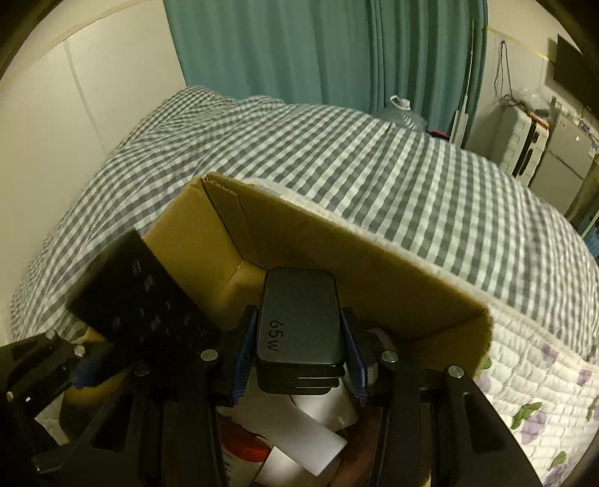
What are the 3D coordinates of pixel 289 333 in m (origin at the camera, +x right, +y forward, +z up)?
(-0.004, 0.100, -0.037)

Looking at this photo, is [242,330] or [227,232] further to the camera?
[227,232]

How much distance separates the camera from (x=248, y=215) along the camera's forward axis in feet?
0.460

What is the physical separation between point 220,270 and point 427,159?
0.919 feet

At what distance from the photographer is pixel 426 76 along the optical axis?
120.5 centimetres

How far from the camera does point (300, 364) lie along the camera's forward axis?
0.089 m

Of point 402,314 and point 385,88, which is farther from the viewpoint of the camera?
point 385,88

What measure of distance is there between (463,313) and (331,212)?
0.165 metres

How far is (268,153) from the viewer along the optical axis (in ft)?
0.937

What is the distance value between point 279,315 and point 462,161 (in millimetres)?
312

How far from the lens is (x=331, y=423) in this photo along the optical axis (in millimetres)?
131

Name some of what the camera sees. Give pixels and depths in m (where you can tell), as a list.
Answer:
- grey checked cover [337, 157]: 0.273 m
- white floral quilt [532, 393]

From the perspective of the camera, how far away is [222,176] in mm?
126

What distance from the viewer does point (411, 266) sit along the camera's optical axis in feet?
0.302

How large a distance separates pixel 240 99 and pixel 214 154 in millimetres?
763

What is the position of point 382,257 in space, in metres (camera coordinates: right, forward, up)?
(0.037, 0.099, -0.003)

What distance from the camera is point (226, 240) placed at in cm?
18.4

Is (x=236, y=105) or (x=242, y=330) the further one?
(x=236, y=105)
